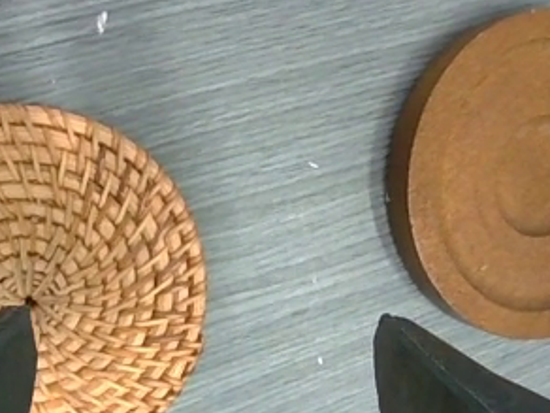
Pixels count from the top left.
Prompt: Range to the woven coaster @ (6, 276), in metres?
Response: 0.19 metres

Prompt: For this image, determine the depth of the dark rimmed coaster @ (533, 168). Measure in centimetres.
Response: 25 centimetres

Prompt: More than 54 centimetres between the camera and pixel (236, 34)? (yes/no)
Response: no

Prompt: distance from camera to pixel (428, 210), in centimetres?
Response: 23 centimetres

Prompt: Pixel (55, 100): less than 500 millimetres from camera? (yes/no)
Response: yes

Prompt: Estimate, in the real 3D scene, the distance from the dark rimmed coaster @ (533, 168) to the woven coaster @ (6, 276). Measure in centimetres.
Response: 17 centimetres

